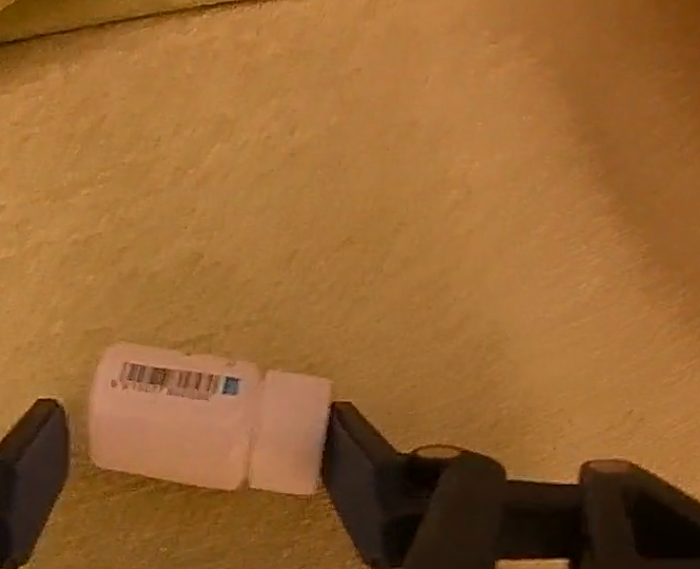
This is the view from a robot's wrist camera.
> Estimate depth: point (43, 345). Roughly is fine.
Point (43, 345) sits about 17 centimetres away.
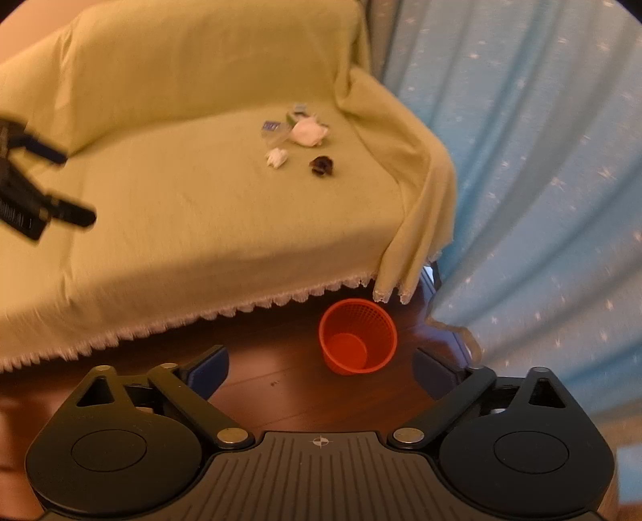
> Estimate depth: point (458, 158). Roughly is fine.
Point (458, 158) sits about 58 centimetres away.
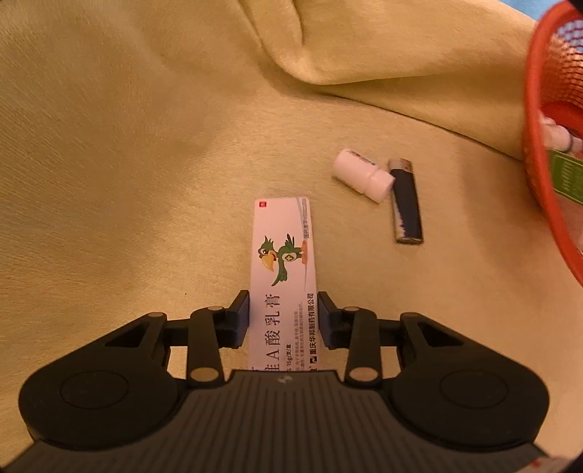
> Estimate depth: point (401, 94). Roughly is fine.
Point (401, 94) sits about 26 centimetres away.
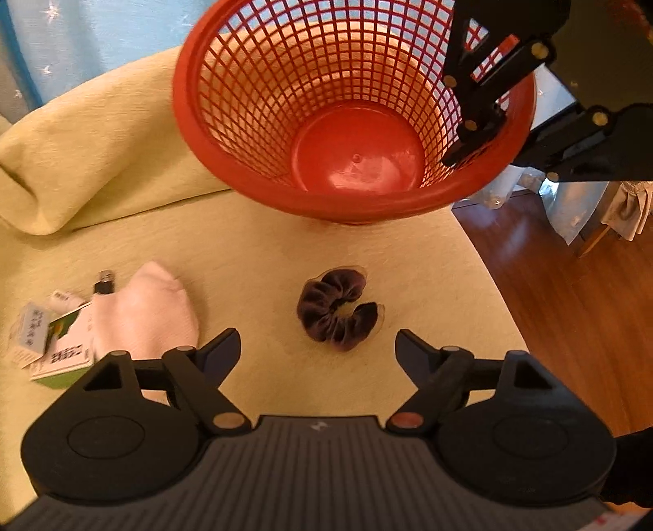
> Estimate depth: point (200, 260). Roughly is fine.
Point (200, 260) sits about 28 centimetres away.
